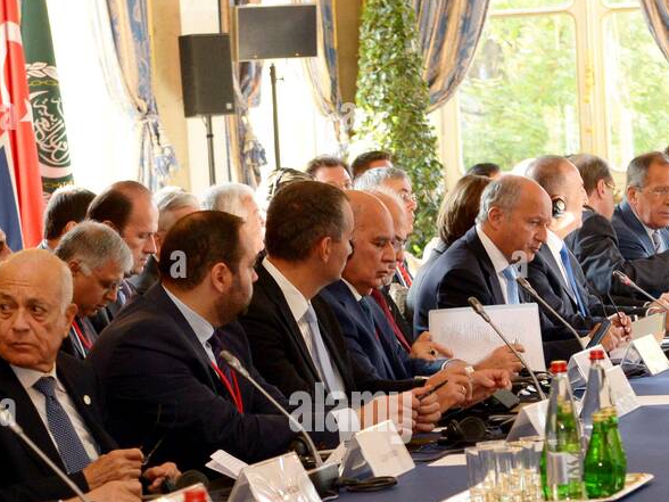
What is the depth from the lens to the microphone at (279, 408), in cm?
385.5
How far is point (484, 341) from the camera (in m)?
5.20
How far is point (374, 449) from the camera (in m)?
4.00
